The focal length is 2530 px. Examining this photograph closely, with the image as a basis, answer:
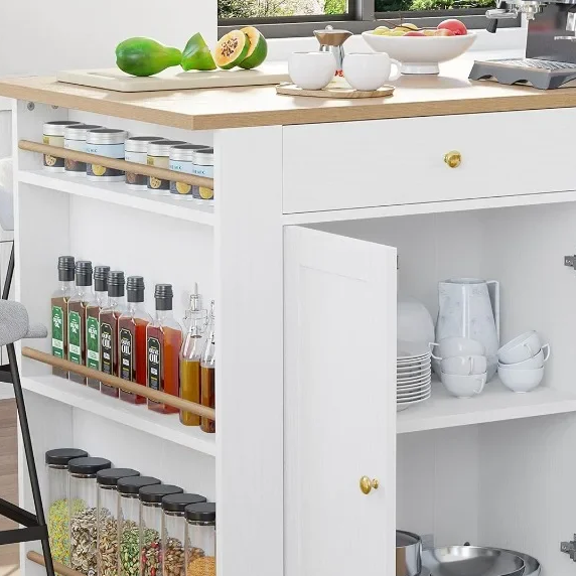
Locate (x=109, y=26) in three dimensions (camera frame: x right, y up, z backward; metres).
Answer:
(-0.63, 0.93, -8.98)

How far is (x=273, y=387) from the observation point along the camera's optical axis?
4.34 meters

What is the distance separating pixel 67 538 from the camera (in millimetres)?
5134

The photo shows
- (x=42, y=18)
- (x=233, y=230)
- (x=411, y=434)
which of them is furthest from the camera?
(x=42, y=18)

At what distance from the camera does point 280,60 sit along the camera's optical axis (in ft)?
31.4

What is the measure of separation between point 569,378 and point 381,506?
0.94 metres

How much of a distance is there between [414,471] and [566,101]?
2.92 feet

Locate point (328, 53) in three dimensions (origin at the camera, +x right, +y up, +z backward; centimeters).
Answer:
(8, 43, -469)

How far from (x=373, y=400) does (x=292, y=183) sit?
438 mm

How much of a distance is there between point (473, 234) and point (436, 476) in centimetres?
50

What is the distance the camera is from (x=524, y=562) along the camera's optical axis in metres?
5.06

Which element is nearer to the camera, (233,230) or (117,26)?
(233,230)

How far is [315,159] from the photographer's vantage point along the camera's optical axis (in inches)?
169

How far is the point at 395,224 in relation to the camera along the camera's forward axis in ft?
16.3

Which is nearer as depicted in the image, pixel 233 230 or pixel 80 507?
pixel 233 230

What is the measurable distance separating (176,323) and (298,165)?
21.2 inches

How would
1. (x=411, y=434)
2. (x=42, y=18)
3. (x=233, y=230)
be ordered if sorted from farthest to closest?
(x=42, y=18) > (x=411, y=434) > (x=233, y=230)

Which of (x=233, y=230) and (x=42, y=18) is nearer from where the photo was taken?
(x=233, y=230)

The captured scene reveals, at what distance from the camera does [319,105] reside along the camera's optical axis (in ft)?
14.3

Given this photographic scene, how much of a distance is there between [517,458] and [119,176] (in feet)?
3.25

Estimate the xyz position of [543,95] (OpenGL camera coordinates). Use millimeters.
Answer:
(467, 353, -4623)

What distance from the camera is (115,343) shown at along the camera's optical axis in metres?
4.82

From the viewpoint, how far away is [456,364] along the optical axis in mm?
4787
